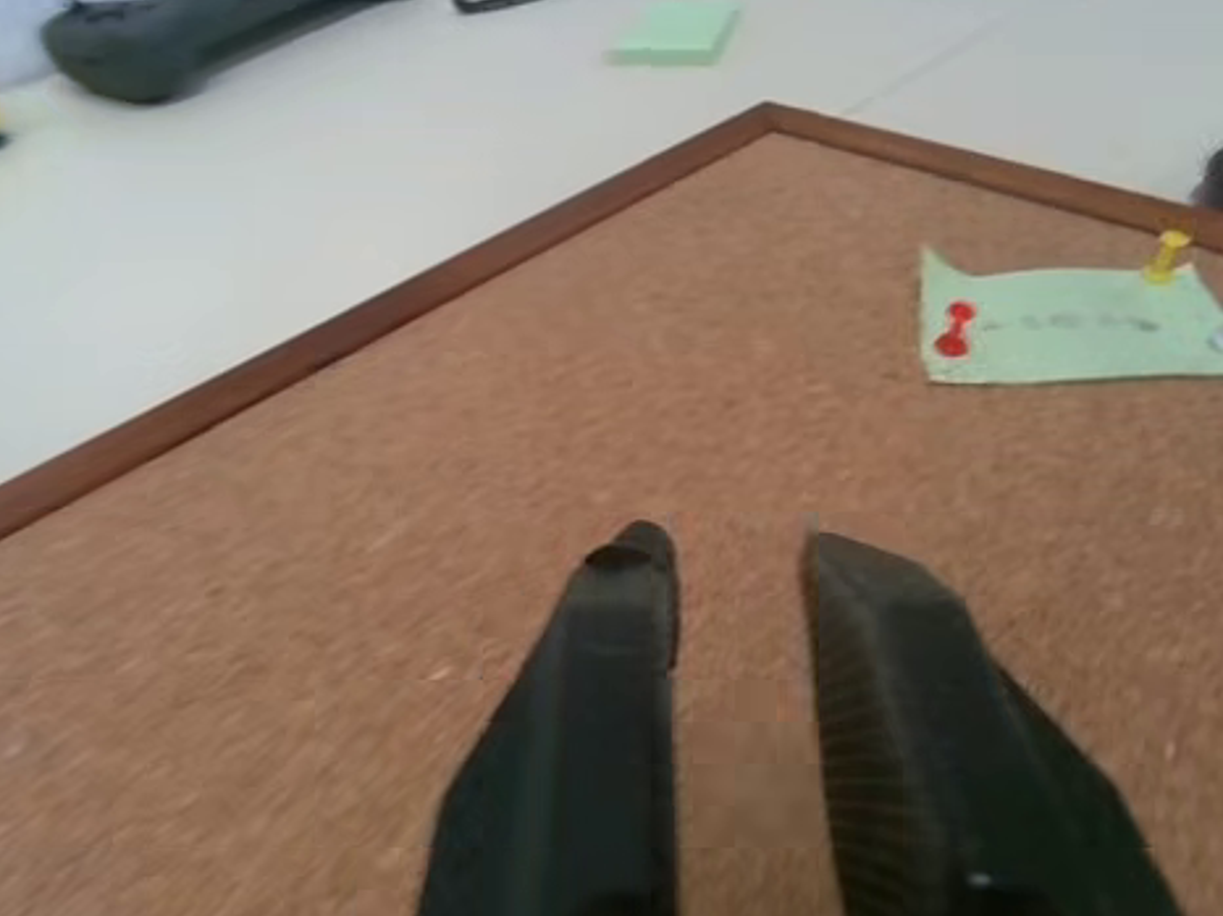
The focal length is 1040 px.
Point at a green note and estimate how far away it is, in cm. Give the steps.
Pixel: (678, 35)
Edges: (628, 32), (730, 32)
Apparent size = 730 - 628 = 102 px
Physical size ~ 4.9 cm
Distance = focal length * physical size / apparent size = 1040 * 4.9 / 102 = 50.0 cm
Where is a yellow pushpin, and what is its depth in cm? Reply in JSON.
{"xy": [1161, 271], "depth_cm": 26.9}
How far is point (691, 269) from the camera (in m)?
0.30
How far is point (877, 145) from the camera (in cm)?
34.6
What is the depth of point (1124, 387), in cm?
23.7
